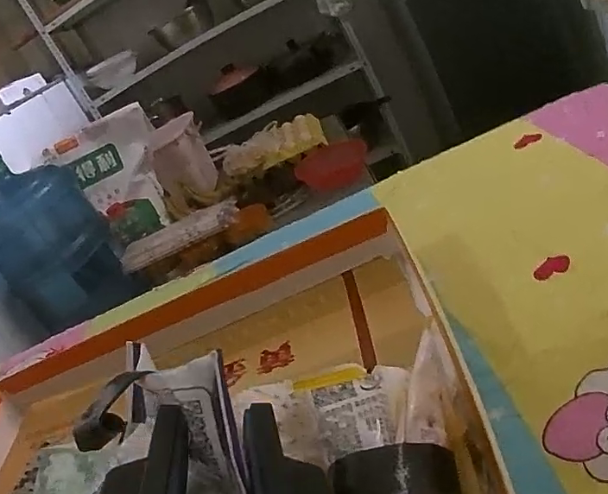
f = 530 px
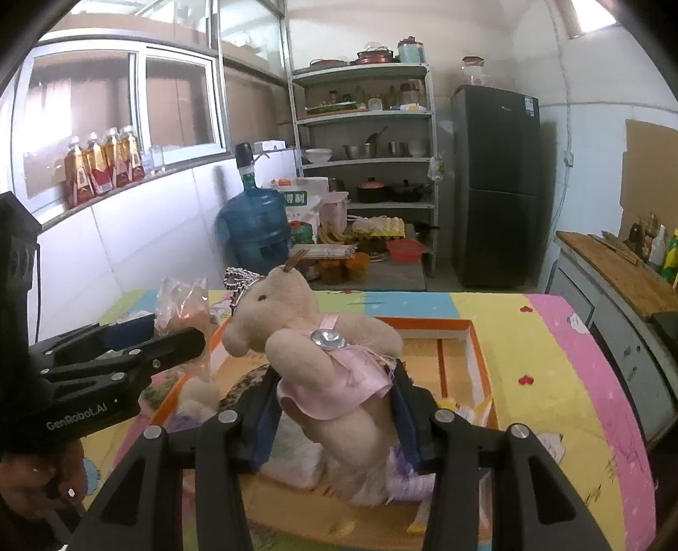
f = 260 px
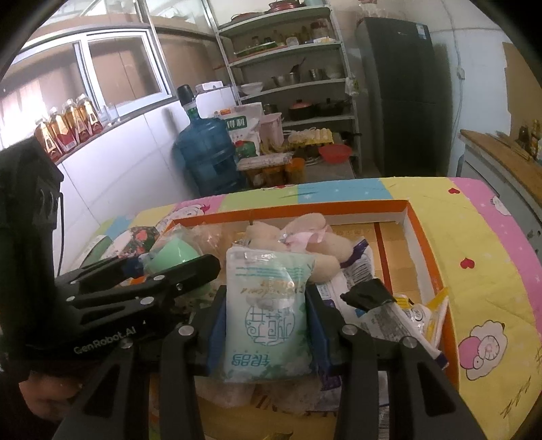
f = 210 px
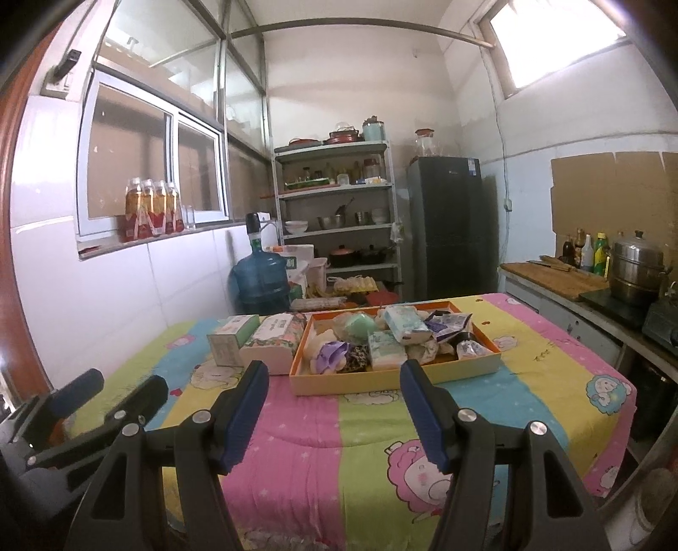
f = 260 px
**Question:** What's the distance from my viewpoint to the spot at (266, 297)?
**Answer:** 1.21 meters

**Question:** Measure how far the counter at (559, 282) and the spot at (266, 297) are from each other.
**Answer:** 1.35 meters

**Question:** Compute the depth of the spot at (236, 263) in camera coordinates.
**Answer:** 1.27 meters

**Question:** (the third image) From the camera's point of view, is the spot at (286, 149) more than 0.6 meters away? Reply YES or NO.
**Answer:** YES

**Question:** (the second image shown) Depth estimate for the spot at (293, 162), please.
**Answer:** 1.79 meters

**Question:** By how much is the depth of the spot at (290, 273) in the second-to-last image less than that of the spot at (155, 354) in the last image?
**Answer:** 0.38 meters

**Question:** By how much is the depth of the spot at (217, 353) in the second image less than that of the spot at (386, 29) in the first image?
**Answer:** 1.77 meters

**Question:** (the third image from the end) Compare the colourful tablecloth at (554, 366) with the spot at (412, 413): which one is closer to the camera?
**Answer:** the spot at (412, 413)

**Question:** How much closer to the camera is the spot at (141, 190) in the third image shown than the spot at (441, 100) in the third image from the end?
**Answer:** 0.94 meters

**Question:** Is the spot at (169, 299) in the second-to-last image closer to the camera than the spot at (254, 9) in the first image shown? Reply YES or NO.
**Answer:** YES

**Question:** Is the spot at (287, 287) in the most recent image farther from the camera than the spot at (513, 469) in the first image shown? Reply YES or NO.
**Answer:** YES

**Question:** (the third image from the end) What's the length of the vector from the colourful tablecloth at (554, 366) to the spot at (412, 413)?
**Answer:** 0.27 meters

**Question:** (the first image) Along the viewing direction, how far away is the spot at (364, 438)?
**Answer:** 0.16 meters

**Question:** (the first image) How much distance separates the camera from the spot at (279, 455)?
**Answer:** 0.10 meters

